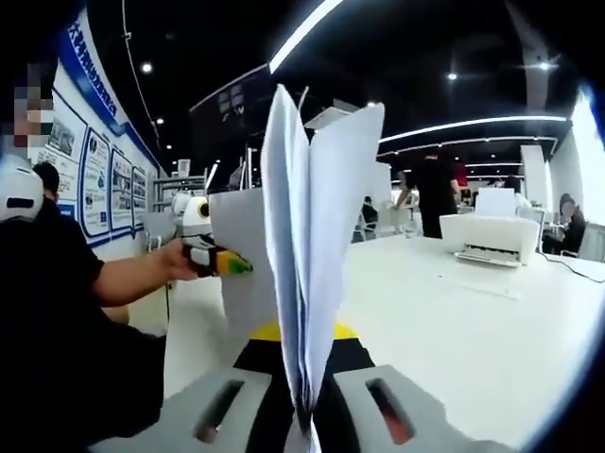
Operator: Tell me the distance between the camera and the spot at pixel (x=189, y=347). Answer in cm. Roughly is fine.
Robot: 21 centimetres
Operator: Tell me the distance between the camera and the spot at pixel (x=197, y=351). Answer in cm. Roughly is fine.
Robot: 21 centimetres
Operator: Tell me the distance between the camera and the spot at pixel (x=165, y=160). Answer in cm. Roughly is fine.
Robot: 449 centimetres
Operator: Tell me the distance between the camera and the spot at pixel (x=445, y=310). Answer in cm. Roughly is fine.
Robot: 27 centimetres
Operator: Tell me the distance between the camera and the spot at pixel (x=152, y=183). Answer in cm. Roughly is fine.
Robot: 387 centimetres
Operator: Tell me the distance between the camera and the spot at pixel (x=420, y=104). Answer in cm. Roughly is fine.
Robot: 260 centimetres
